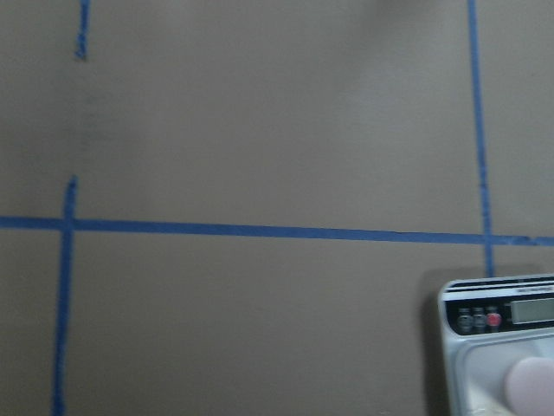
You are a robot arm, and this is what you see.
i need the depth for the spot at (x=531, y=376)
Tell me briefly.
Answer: The z-distance from the camera to the spot at (x=531, y=376) is 35.3cm.
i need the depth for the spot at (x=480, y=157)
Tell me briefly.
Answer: The z-distance from the camera to the spot at (x=480, y=157) is 42.1cm.
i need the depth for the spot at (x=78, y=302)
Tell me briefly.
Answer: The z-distance from the camera to the spot at (x=78, y=302) is 33.9cm.
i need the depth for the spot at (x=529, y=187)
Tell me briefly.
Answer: The z-distance from the camera to the spot at (x=529, y=187) is 42.8cm.
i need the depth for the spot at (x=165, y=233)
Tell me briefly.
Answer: The z-distance from the camera to the spot at (x=165, y=233) is 35.8cm.
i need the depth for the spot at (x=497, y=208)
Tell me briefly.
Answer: The z-distance from the camera to the spot at (x=497, y=208) is 41.8cm.
